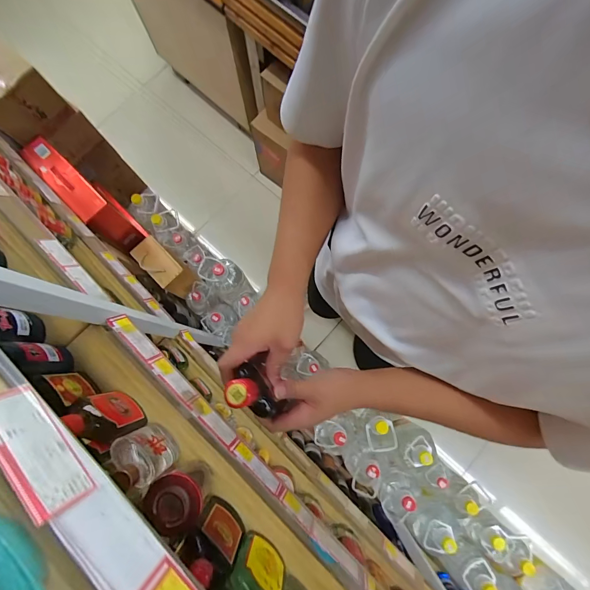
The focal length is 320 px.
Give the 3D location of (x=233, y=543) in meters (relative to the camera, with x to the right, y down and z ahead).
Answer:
(-0.076, 0.307, 0.393)

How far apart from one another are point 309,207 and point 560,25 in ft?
0.911

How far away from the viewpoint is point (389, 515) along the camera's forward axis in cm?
110.9

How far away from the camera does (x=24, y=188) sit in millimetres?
811

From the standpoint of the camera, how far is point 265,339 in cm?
37.4

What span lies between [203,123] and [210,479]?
67.16 inches

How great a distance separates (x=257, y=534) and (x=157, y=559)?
288 mm

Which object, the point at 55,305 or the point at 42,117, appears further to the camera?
the point at 42,117

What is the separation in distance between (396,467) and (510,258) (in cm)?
120.1

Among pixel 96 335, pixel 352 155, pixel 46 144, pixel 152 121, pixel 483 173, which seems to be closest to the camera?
pixel 483 173

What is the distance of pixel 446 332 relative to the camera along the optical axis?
328 millimetres

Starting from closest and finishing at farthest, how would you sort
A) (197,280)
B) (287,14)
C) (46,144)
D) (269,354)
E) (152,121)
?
(269,354) → (287,14) → (46,144) → (197,280) → (152,121)

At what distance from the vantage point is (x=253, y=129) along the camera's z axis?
1.369 metres

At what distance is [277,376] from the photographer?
0.396 meters

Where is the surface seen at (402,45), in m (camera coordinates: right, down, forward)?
(0.064, -0.148, 0.192)

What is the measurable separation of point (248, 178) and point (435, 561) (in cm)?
182.9

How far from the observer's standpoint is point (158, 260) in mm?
1170

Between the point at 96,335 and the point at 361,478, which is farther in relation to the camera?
the point at 361,478

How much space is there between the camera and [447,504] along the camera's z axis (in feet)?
3.872

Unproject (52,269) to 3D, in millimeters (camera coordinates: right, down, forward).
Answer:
(-397, -42, 526)

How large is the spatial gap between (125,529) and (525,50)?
1.126ft

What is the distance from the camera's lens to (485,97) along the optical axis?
16.7 cm
